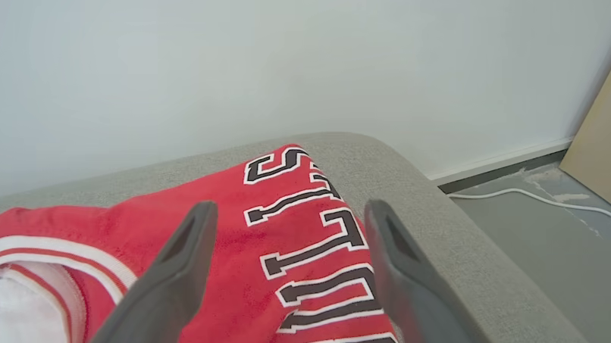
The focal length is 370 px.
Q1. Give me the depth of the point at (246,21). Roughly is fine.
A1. 422 mm

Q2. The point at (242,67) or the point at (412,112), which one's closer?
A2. the point at (242,67)

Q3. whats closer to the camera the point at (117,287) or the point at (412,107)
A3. the point at (117,287)

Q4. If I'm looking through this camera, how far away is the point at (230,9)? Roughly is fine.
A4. 411 mm

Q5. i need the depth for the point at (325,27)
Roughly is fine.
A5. 451 mm

